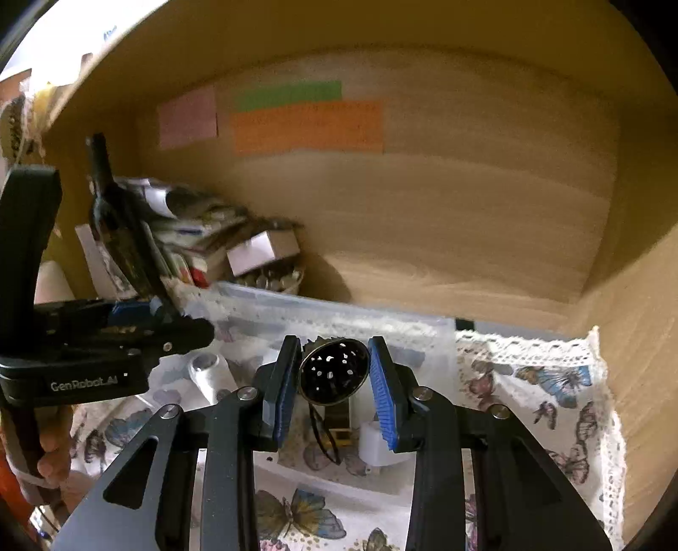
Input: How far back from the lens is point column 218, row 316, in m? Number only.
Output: 0.317
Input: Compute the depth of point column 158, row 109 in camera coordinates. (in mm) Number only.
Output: 309
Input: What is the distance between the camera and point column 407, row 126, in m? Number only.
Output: 0.242
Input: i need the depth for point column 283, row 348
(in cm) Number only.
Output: 10.7
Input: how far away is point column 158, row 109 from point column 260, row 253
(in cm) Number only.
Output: 34.7
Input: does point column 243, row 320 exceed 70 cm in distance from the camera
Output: no
